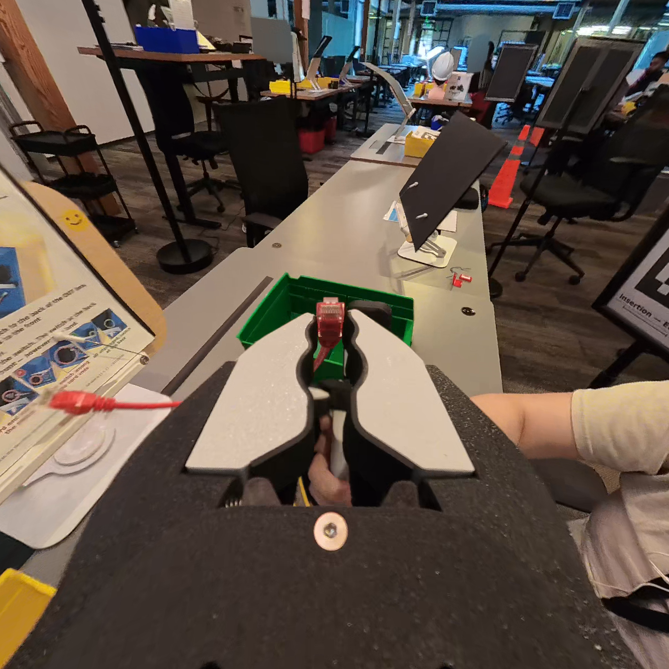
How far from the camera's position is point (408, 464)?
6.4 centimetres

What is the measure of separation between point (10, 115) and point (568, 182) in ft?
16.819

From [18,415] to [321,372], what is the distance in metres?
0.348

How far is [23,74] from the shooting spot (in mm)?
1843

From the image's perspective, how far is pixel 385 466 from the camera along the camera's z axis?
0.220 feet

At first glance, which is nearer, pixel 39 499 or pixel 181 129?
pixel 39 499

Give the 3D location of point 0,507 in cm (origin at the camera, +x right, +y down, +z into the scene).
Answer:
(-43.8, 22.7, 36.8)

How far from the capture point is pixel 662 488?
12.59 inches

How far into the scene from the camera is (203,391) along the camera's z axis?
3.25 inches

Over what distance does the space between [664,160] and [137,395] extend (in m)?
2.669

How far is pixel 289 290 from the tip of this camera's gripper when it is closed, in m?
0.511

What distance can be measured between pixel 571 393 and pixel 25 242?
0.678m

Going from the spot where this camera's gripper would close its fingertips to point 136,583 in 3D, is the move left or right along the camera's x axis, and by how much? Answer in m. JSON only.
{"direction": "left", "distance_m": 0.029}

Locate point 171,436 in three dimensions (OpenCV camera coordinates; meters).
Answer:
(-0.040, 0.025, 0.069)

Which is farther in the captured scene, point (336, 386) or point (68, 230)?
point (68, 230)

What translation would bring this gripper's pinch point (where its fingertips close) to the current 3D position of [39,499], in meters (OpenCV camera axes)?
(-0.394, 0.231, 0.233)

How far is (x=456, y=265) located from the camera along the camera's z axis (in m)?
0.923

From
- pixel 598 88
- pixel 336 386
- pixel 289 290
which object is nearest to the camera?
pixel 336 386

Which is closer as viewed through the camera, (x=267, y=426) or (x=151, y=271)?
(x=267, y=426)

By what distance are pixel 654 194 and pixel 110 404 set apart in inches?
186.82

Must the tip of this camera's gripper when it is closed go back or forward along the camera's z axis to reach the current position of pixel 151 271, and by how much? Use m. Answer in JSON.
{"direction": "forward", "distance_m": 1.845}

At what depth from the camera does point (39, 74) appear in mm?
1885

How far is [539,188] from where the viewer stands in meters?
1.876

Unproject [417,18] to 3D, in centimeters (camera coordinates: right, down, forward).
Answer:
(146.8, -559.5, 497.7)

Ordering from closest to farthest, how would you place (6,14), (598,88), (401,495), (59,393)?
(401,495) → (59,393) → (598,88) → (6,14)

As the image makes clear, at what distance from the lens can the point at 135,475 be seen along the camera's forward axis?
61 millimetres

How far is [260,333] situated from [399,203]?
2.423 feet
